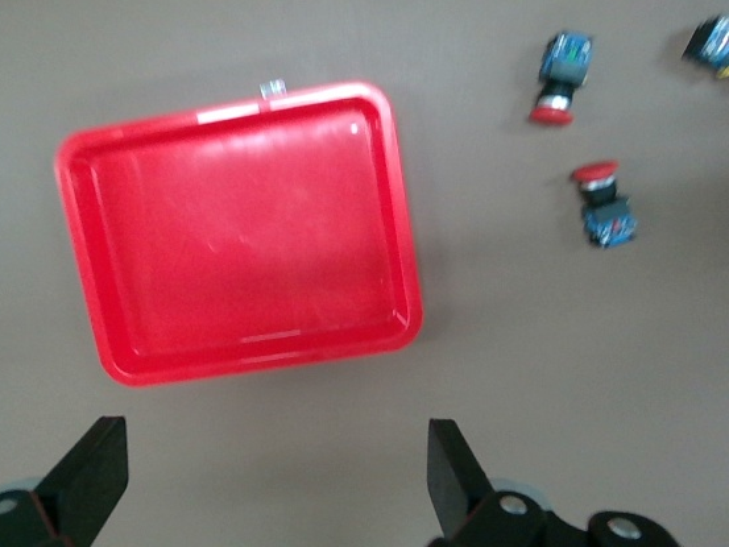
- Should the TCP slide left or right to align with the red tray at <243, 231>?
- I'd say left.
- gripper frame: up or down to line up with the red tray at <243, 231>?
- Shift up.
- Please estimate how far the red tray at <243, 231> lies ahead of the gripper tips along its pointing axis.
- Something like 36 cm.
